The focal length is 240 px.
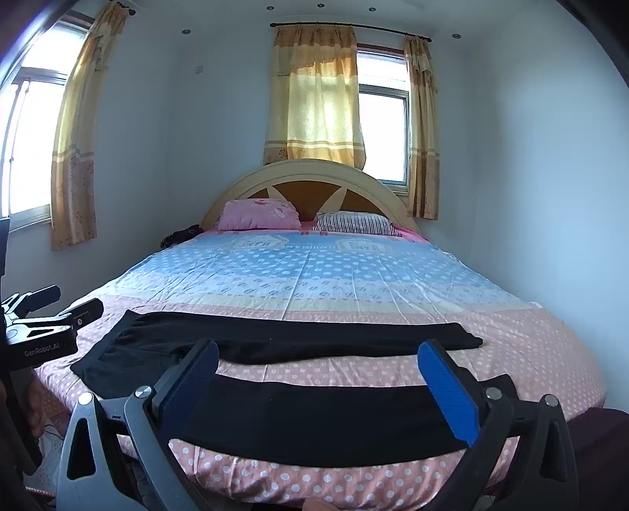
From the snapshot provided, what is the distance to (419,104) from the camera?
1614 mm

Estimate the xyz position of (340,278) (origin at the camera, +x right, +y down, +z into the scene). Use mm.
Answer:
(86, 24, 824)

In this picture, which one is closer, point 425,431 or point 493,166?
point 425,431

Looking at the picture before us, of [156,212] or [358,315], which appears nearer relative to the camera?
[358,315]

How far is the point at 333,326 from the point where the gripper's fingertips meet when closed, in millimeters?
398

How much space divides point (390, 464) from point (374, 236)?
145.3 cm

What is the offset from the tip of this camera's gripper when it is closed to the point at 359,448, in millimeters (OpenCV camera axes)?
(54, 183, 109)

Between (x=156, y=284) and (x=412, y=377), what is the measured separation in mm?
802

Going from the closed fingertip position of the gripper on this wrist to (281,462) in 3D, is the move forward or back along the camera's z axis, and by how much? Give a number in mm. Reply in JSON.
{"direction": "forward", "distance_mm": 90}

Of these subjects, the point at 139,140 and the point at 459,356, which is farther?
the point at 139,140

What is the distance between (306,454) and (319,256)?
868 mm

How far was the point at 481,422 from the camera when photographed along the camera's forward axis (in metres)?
0.05

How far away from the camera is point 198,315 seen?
0.54m

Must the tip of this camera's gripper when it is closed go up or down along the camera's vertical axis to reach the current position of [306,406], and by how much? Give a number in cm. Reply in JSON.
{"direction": "down", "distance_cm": 15.4}

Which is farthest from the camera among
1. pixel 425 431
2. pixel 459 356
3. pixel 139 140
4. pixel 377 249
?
pixel 139 140

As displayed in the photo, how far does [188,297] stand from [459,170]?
7.466 feet

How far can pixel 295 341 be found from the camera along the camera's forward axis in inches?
17.94

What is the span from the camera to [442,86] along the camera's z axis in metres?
1.55

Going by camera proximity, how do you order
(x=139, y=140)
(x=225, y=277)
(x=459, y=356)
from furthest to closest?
(x=139, y=140), (x=225, y=277), (x=459, y=356)

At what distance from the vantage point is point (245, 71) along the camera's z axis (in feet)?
5.21

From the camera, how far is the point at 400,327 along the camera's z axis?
0.51 metres

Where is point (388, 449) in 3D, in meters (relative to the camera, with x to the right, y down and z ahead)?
(0.091, 0.222, 0.233)

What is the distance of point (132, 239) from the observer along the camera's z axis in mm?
1582

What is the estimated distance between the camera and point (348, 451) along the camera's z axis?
0.24 meters

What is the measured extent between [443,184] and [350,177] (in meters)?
0.86

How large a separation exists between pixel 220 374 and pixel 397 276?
691 mm

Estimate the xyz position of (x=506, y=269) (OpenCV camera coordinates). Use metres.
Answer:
(1.455, -0.013, 1.431)
